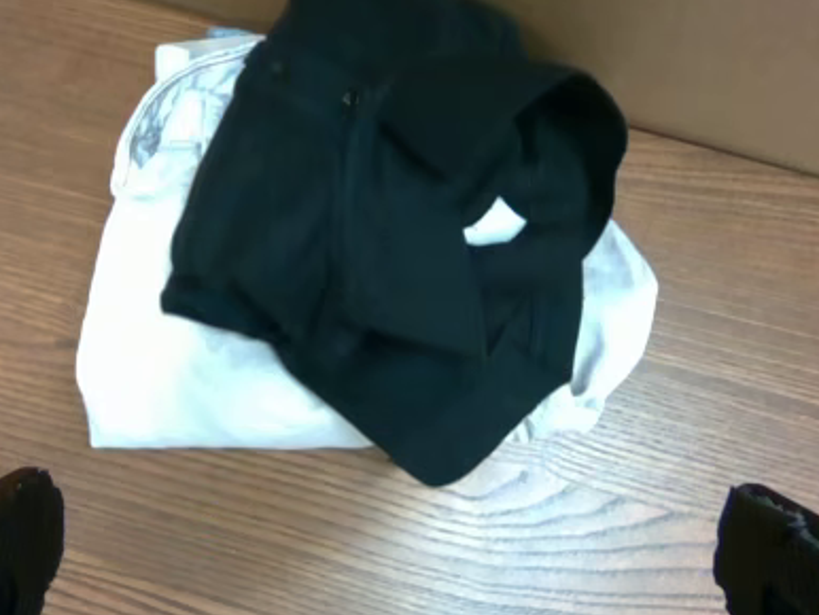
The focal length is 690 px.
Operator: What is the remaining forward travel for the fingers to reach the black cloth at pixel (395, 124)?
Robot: 26.0 cm
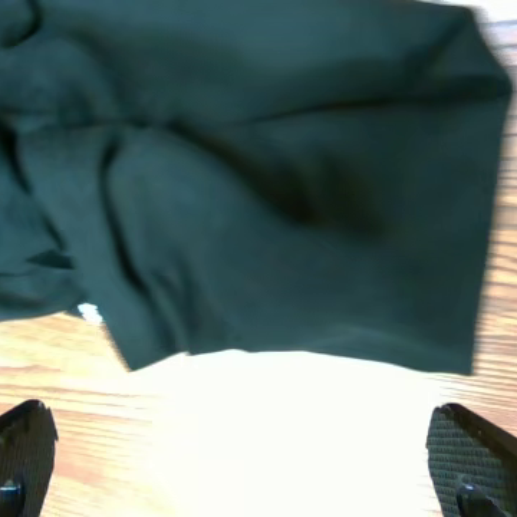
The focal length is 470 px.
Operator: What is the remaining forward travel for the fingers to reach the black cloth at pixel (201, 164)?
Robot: 11.5 cm
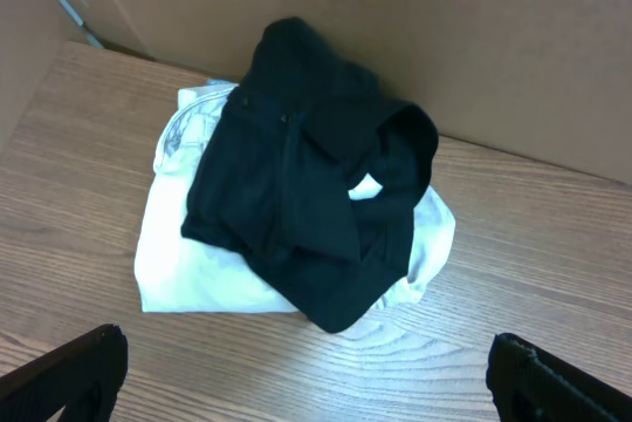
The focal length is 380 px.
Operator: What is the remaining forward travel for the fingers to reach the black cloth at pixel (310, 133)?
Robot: 26.0 cm
